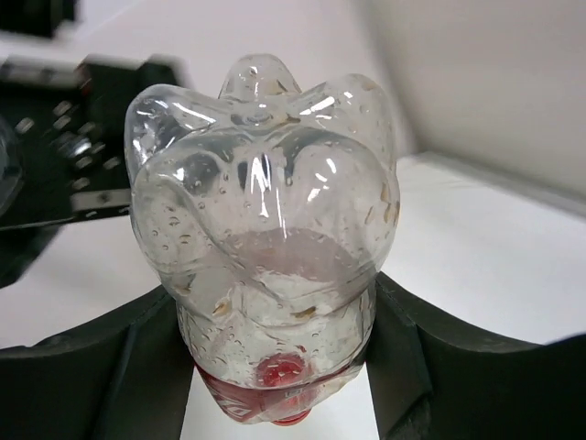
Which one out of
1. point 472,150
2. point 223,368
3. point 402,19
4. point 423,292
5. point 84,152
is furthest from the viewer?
point 472,150

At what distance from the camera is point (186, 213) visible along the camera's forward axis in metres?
0.084

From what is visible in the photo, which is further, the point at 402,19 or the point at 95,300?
the point at 95,300

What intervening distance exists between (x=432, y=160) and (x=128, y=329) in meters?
0.815

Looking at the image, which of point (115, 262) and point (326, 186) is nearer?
point (326, 186)

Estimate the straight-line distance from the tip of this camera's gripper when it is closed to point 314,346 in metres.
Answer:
0.052

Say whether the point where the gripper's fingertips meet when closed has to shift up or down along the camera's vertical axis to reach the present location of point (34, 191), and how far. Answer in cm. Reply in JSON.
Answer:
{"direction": "up", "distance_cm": 3.5}

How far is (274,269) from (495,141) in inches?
27.79

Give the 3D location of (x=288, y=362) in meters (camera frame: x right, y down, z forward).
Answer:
(-0.002, 0.039, 0.100)

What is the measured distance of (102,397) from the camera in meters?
0.066

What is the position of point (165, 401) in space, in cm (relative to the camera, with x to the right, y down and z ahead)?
(-3.5, 4.9, 9.8)

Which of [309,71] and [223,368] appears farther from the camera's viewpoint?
[309,71]

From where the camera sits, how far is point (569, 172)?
1.825ft

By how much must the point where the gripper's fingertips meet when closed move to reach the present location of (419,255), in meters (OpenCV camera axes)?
(0.218, 0.036, 0.466)

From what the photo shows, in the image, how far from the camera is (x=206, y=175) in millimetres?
84

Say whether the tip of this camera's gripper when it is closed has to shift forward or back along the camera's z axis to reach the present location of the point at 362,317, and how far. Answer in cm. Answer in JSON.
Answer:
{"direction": "back", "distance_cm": 4.1}

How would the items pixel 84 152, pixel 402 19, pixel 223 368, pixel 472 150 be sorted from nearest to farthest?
pixel 223 368 → pixel 84 152 → pixel 402 19 → pixel 472 150

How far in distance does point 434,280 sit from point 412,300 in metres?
0.502

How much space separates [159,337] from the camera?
9.4cm

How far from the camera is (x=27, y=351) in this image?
0.066 m

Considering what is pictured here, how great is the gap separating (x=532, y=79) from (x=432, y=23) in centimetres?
20.6

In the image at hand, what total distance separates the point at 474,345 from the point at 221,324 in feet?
0.197

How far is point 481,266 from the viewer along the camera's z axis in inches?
21.15

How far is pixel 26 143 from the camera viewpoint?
0.189 meters

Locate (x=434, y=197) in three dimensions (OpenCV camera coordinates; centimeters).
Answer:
(27.3, -4.9, 70.6)

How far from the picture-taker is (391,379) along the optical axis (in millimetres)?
95

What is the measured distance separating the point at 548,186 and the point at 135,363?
69.3cm
